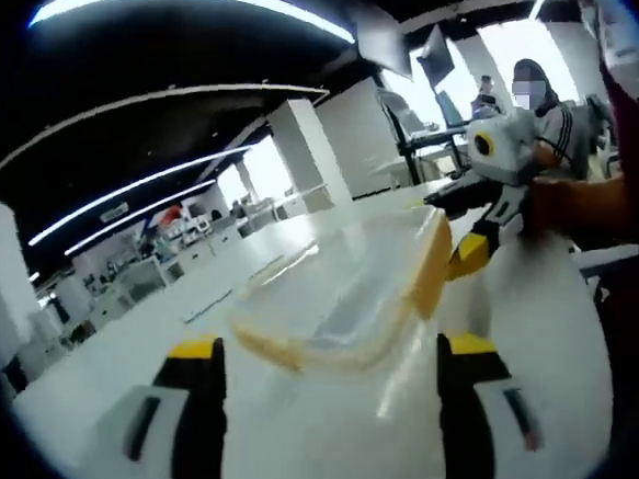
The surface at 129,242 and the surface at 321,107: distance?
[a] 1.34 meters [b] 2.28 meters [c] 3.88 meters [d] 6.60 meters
d
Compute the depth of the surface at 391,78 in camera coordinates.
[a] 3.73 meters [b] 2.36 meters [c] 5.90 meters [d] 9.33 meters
a
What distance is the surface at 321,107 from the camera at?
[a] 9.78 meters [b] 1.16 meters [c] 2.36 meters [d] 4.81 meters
d
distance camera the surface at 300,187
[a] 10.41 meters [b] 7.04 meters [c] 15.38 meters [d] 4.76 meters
d
